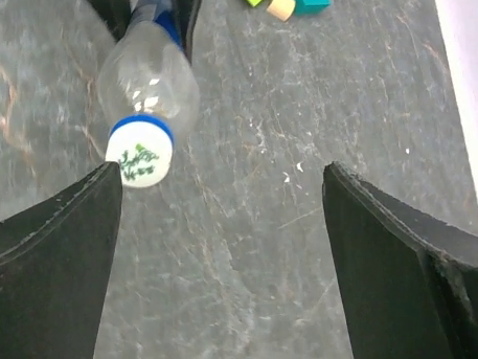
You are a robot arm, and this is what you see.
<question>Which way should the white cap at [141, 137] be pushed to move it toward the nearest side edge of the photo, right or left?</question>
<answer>left</answer>
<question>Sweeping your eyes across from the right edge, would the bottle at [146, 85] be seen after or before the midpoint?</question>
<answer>after</answer>
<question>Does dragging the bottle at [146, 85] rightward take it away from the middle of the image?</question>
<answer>no</answer>
